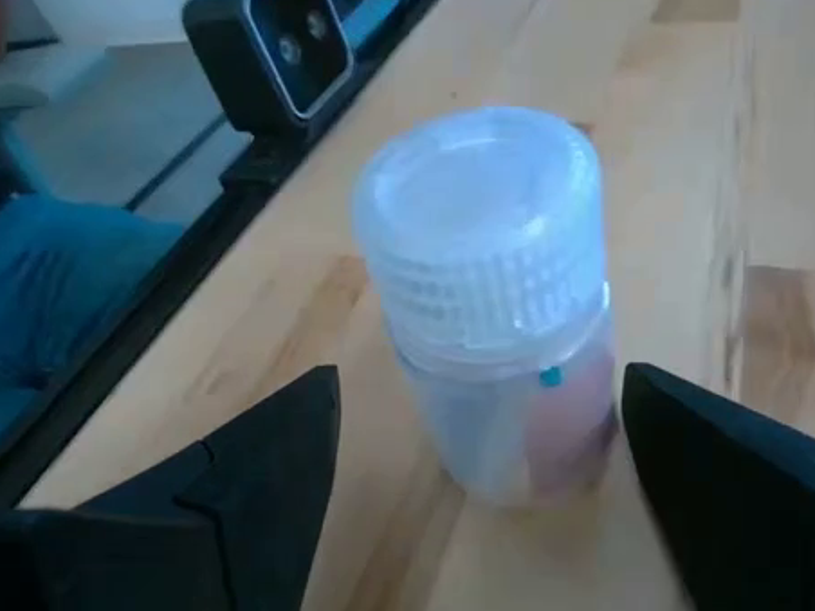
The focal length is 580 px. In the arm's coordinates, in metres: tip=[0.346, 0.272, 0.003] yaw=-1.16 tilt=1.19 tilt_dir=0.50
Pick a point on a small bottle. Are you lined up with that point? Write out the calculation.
Small bottle: pixel (482, 305)
Where the gripper would land if lowered vertically: (490, 388)
Gap right in the image ≈ 0.004 m
Gap up in the image ≈ -0.018 m (as if seen from straight overhead; perspective puts the point's pixel above the landing spot)
Image right, in the arm's axes = (cos(yaw), sin(yaw)) = (cos(-1.16), sin(-1.16)) = (0.399, -0.917)
Image up, in the arm's axes = (-sin(yaw), cos(yaw)) = (0.917, 0.399)
Move = gap right × image right + gap up × image up = 0.004 × (0.399, -0.917) + (-0.018) × (0.917, 0.399) = (-0.015, -0.011) m
Target = tip + move = (0.346, 0.272) + (-0.015, -0.011) = (0.331, 0.261) m
Distance to move = √((-0.015)² + (-0.011)²) = 0.019 m
Lined up (within 0.02 m)? 0.019 < 0.02, so yes
